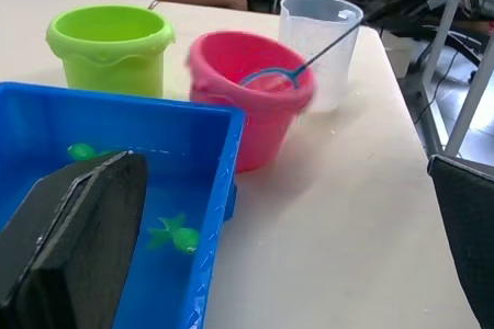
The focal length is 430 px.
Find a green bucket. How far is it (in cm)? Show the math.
Pixel: (110, 46)
Opposite edges: (48, 41), (162, 54)
Apparent size = sqrt((162 - 48)**2 + (54 - 41)**2) = 115 px
True size ~ 9.3 cm
Distance = focal length * true size / apparent size = 430 * 9.3 / 115 = 34.8 cm
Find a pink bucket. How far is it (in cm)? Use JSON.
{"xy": [223, 57], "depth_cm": 39.7}
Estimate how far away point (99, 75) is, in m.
0.364
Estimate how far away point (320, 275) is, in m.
0.296
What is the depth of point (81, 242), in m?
0.062
